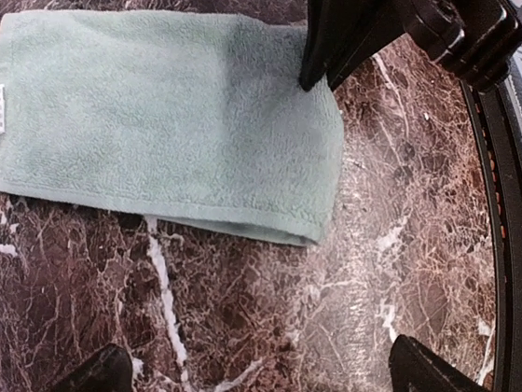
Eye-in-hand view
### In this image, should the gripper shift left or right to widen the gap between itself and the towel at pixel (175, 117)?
right

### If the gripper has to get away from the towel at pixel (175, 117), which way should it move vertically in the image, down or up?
down

